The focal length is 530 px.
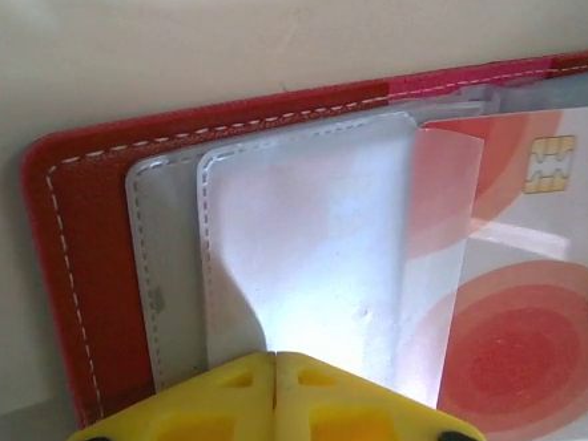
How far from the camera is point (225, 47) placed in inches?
2.81

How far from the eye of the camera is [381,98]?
0.087 metres

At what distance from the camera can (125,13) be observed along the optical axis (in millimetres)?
63

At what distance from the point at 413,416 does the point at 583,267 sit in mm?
63

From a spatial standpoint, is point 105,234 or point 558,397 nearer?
point 105,234

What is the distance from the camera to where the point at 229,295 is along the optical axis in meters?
0.082

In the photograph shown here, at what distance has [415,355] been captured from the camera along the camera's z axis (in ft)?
0.373

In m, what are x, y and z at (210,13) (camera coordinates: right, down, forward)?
(-0.011, -0.028, 0.068)

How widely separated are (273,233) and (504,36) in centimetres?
6.1

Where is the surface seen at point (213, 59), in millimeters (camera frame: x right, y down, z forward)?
(-11, -23, 71)

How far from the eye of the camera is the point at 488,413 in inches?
5.30

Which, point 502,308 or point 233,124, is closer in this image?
point 233,124

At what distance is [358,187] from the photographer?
8.6 centimetres

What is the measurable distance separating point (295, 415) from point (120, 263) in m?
0.031

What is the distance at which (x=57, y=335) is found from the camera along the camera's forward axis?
7.2cm

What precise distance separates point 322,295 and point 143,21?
5.3cm

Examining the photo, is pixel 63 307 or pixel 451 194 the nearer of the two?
pixel 63 307
